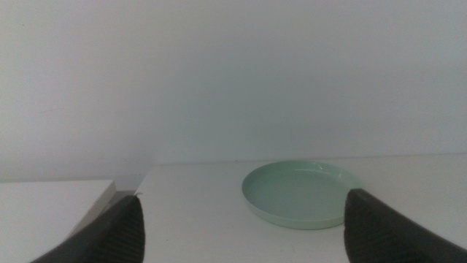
- Tell me whether the mint green bowl seen at <303, 193> is left or right of the end effector.
- Right
- How far does the hand need to go straight ahead to be even with the mint green bowl seen at <303, 193>, in mm? A rough figure will do.
- About 342 millimeters
